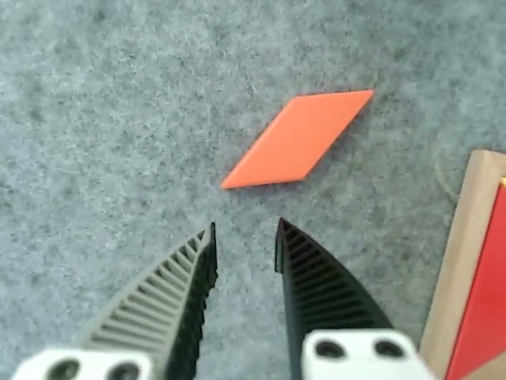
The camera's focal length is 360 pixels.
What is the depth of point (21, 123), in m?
0.149
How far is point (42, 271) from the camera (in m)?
0.156
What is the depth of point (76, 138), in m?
0.151
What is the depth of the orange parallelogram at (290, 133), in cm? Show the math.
True span: about 2.6 cm
Edge pixels: (273, 119), (320, 158)
Span in pixels = sqrt((320 - 273)^2 + (158 - 119)^2) = 61 px
Depth = focal length * true span / span in pixels = 360 * 2.6 / 61 = 15.3 cm
